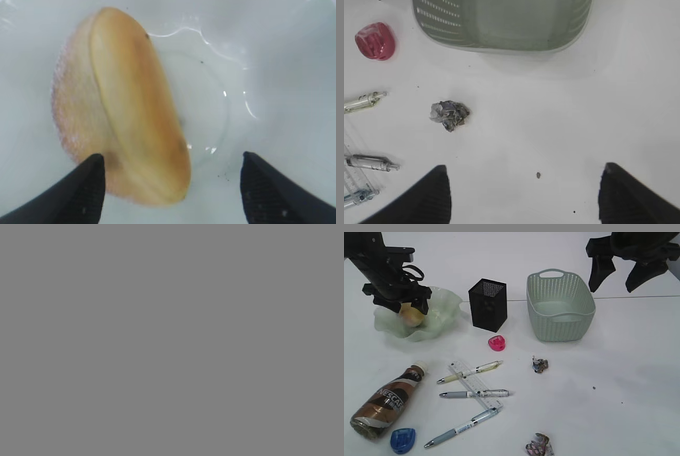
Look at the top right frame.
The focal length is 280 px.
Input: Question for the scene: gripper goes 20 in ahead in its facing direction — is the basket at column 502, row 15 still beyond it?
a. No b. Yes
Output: a. No
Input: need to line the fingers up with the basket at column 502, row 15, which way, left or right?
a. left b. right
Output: a. left
